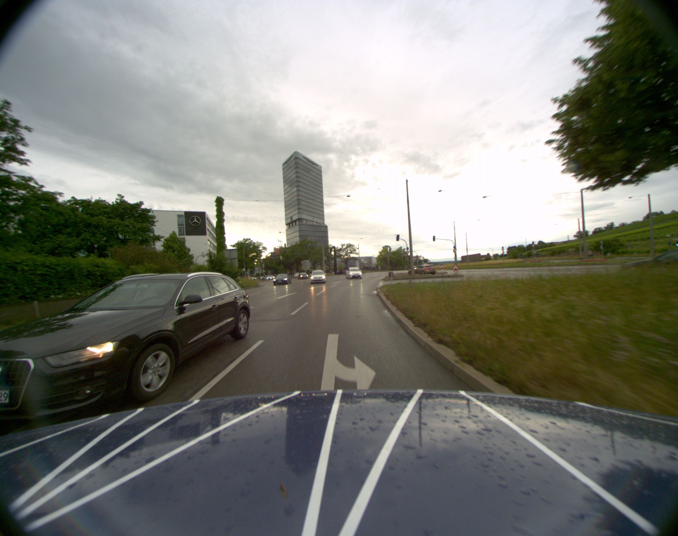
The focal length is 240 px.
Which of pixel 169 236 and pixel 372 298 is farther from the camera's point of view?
pixel 169 236

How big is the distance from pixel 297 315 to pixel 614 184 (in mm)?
9816

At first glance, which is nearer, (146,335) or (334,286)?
(146,335)

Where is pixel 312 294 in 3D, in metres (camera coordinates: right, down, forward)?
(-1.82, 1.55, 15.54)

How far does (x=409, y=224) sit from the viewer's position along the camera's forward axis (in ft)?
95.7

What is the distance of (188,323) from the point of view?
369 cm

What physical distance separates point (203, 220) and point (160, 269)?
6368cm

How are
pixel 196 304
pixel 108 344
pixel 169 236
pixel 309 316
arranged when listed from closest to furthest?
pixel 108 344, pixel 196 304, pixel 309 316, pixel 169 236

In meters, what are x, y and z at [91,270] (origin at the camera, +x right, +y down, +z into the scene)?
(-15.25, -0.03, 14.61)

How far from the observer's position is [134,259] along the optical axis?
17663 mm

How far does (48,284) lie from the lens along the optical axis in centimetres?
1145

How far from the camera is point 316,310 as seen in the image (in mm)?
9684

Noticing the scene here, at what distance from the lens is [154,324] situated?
321 cm

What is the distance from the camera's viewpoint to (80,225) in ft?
87.1

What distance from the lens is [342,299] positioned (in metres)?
12.4

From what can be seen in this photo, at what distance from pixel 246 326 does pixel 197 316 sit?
6.58ft

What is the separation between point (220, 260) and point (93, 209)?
2293 cm

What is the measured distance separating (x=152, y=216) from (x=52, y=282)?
24.1 m

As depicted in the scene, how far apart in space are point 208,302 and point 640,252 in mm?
88935

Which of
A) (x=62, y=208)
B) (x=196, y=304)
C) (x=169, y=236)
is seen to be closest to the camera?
(x=196, y=304)

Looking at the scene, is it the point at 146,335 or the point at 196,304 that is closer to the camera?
the point at 146,335

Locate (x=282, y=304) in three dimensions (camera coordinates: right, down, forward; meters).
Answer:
(-2.83, 1.66, 11.73)

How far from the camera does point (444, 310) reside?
20.4ft
